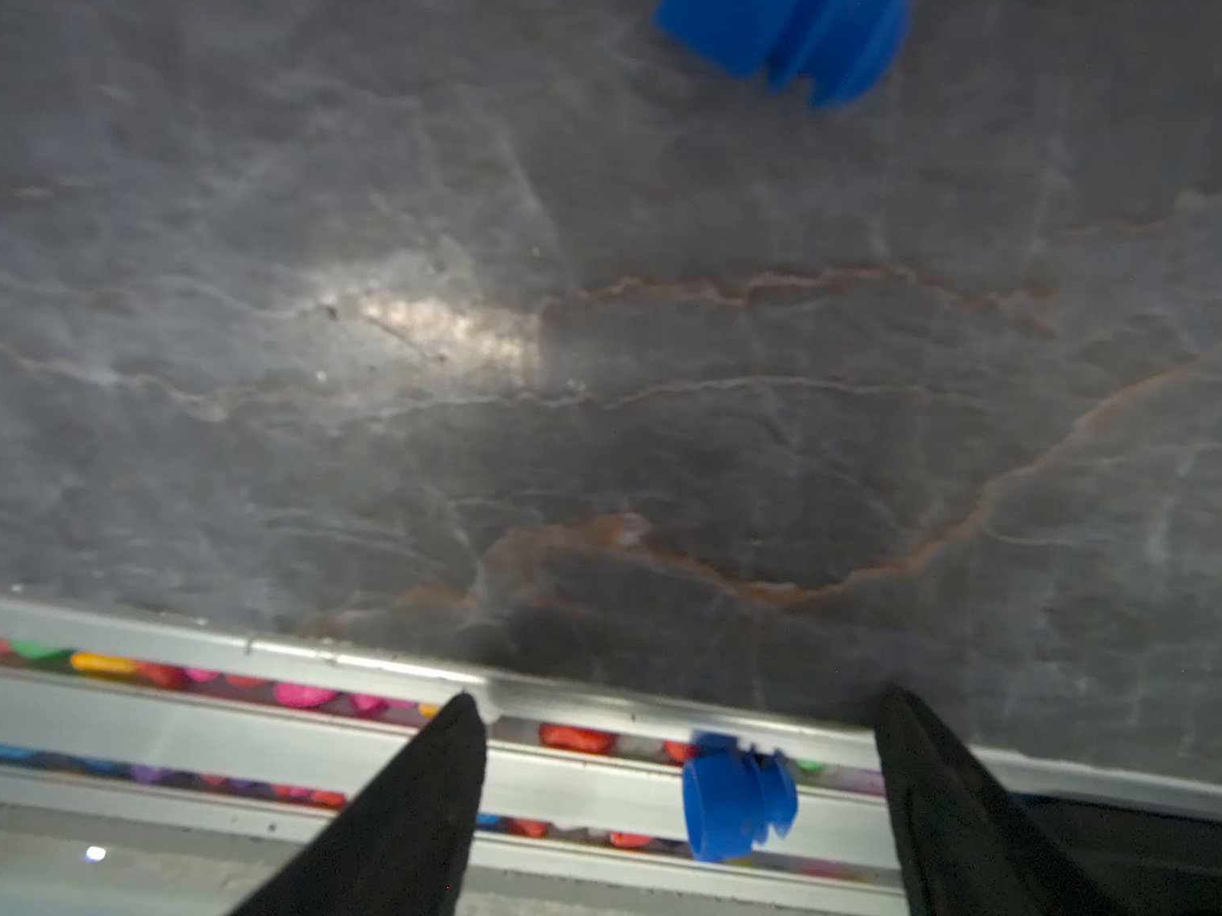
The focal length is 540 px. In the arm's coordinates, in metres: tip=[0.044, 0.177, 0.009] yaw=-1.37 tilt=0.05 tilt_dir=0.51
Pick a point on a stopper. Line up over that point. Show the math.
Stopper: pixel (739, 794)
Going straight down, the gripper lands at: (682, 710)
Offset right in the image ~ 0.011 m
Offset up in the image ~ -0.011 m
Image right, in the arm's axes = (cos(yaw), sin(yaw)) = (cos(-1.37), sin(-1.37)) = (0.199, -0.980)
Image up, in the arm's axes = (-sin(yaw), cos(yaw)) = (0.980, 0.199)
Move = offset right * image right + offset up * image up = 0.011 * (0.199, -0.980) + (-0.011) * (0.980, 0.199) = (-0.009, -0.013) m
New position = tip + move = (0.044, 0.177) + (-0.009, -0.013) = (0.035, 0.164) m
Distance to move = sqrt((-0.009)**2 + (-0.013)**2) = 0.016 m
Lined up already (within 0.02 m)? 0.016 < 0.02, so yes
